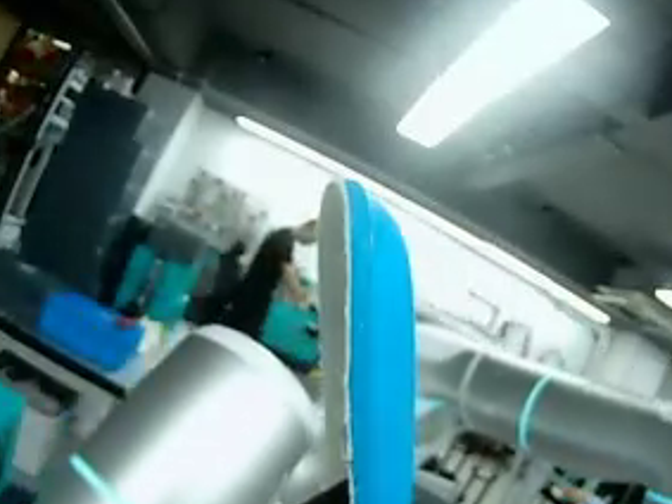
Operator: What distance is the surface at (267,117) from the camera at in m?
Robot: 4.63 meters
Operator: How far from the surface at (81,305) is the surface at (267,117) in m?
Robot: 3.46 meters
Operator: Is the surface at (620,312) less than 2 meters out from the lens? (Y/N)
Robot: N
